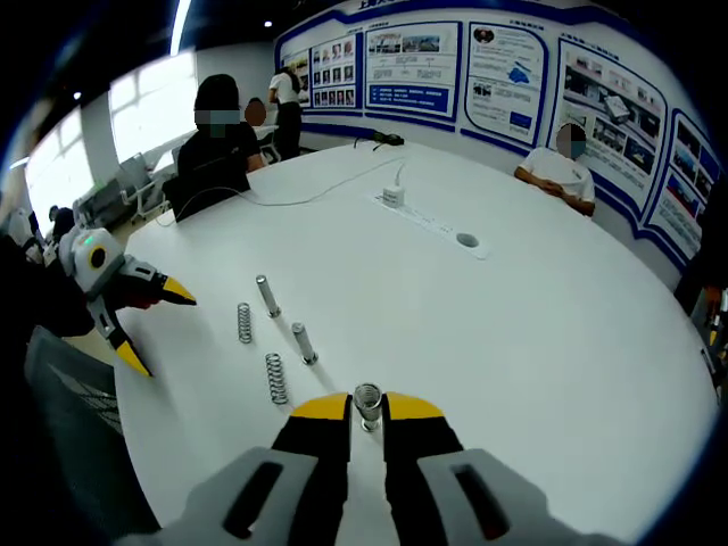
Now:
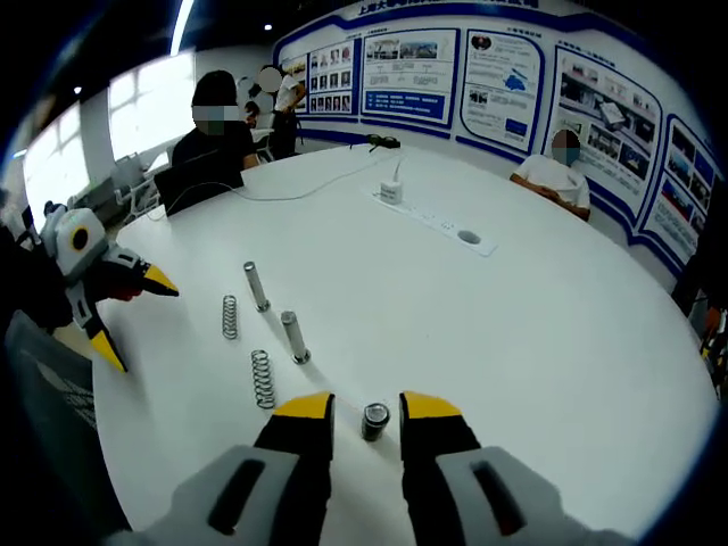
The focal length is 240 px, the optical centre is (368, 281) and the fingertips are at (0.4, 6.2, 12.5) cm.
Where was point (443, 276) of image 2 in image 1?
[440, 282]
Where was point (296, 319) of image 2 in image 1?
[304, 329]
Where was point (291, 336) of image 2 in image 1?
[301, 343]
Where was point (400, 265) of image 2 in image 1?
[400, 271]
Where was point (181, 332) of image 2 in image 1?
[199, 338]
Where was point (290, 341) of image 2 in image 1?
[300, 346]
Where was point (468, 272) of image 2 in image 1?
[464, 276]
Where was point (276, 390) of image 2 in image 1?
[289, 389]
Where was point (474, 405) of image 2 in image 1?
[464, 407]
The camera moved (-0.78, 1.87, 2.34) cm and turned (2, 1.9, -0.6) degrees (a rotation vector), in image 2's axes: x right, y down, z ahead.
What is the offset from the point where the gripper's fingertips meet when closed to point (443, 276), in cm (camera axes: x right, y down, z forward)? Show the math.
Match in image 1: (440, 282)
Lens distortion: small
With the camera's turn undone = (440, 282) rotated by (-2, -1.9, 0.6) degrees = (431, 291)
Shift in y = 291 - 276 = 15 px
Pixels from centre = 291 - 281 = 10 px
Depth = (focal length * move down - pixels from centre * move ahead) / shift = (240 * 1.87 - 10 * 2.34) / 15 = (448.8 - 23.4) / 15 = 425.4 / 15 = 28.4 cm
Right of the camera ≈ 9.2 cm
Down from the camera ≈ -0.6 cm
Offset = (right, down, depth) - fingertips = (9.2, -0.6, 28.4) - (0.4, 6.2, 12.5) = (8.8, -6.8, 15.9) cm
Between the fingers? no
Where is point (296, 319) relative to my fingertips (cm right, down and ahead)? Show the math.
Match in image 1: (304, 329)
Lens distortion: small
With the camera's turn undone = (304, 329) rotated by (-2, -1.9, 0.6) degrees = (294, 338)
Shift in y = 338 - 319 = 19 px
Pixels from centre = 338 - 281 = 57 px
Depth = (focal length * move down - pixels from centre * move ahead) / shift = (240 * 1.87 - 57 * 2.34) / 19 = (448.8 - 133.38) / 19 = 315.42 / 19 = 16.6 cm
Right of the camera ≈ -5.2 cm
Down from the camera ≈ 2.7 cm
Offset = (right, down, depth) - fingertips = (-5.2, 2.7, 16.6) - (0.4, 6.2, 12.5) = (-5.6, -3.5, 4.1) cm
Between the fingers? no
